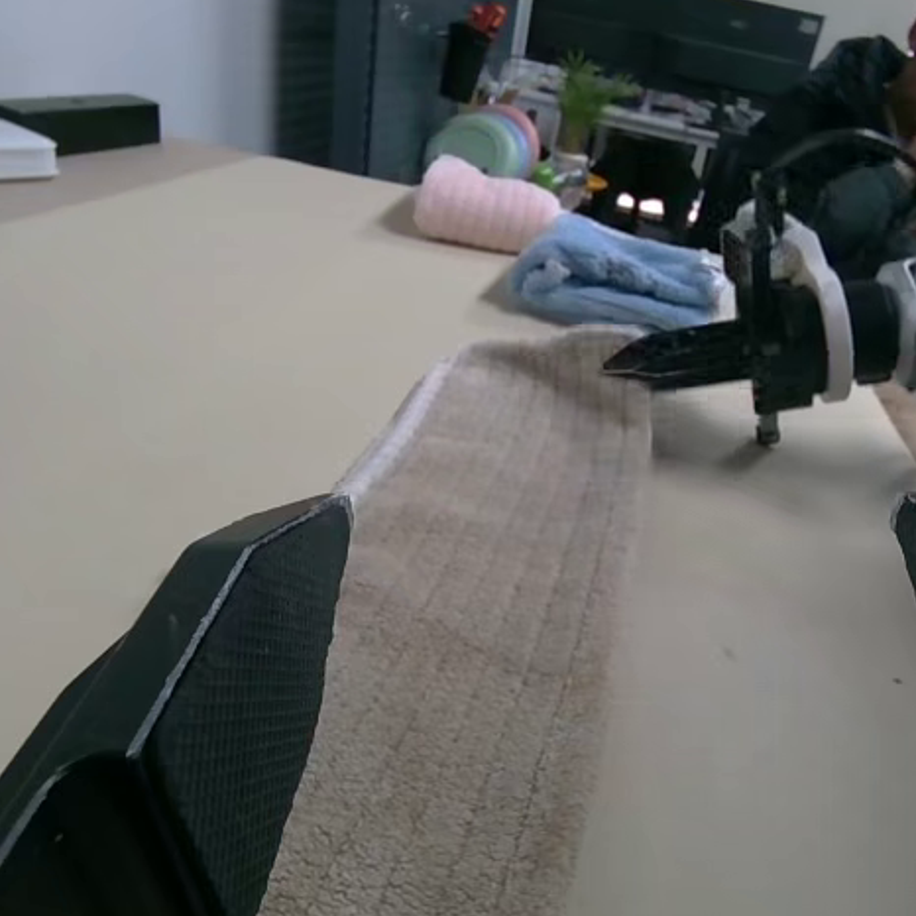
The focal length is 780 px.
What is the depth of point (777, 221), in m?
0.37
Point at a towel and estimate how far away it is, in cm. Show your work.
Pixel: (582, 272)
Edges: (523, 254), (715, 312)
Span in pixels = sqrt((715 - 523)^2 + (312 - 254)^2) = 201 px
Real span ≈ 13.5 cm
Depth = focal length * real span / span in pixels = 780 * 13.5 / 201 = 52.4 cm
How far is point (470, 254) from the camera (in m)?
0.64
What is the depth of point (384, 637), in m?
0.23
